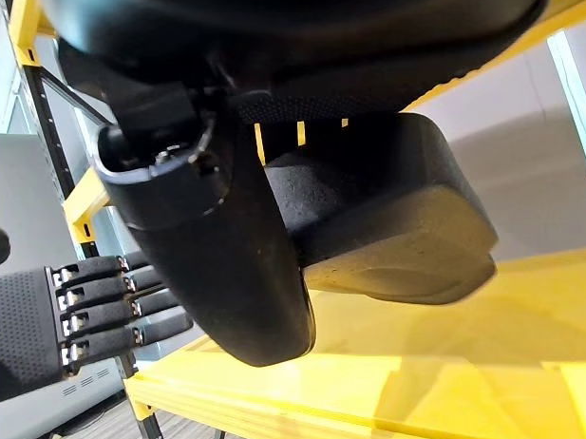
> The spot at (87,242) is how far from the spot at (415,251) (millimeters)? Answer in JSON.
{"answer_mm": 765}
> For the spot at (415,251) and the spot at (297,106), which is farther from the camera? Answer in JSON.
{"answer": "spot at (415,251)"}
> Looking at this photo, what's the depth of the spot at (248,329) (millimeters)? Answer in JSON.
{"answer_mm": 81}
